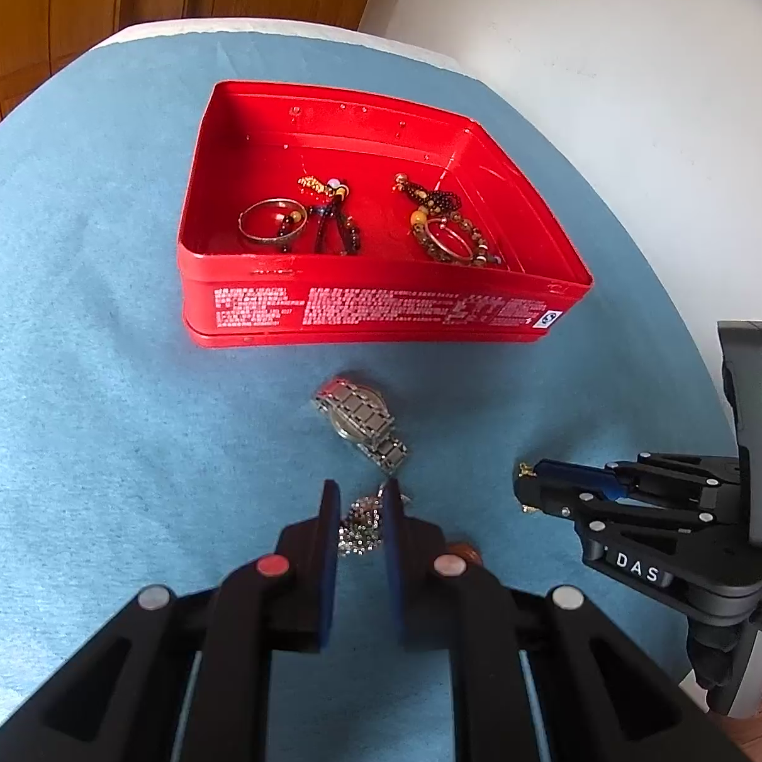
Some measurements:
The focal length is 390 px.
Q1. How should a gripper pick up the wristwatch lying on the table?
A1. Grip it gently by its metal band, avoiding pressure on the glass face.

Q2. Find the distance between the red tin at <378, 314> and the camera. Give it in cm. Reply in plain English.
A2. I'd estimate 19.7 centimeters.

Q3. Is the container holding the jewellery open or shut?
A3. Open, with no lid on

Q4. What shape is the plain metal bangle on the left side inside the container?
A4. It is a round ring shape.

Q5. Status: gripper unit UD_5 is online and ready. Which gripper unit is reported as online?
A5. The unit reported as online is UD_5.

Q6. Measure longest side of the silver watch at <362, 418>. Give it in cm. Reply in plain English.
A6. It measures roughly 5.4 centimeters.

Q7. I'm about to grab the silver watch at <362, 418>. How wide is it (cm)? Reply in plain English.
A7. Maybe 2.8 centimeters.

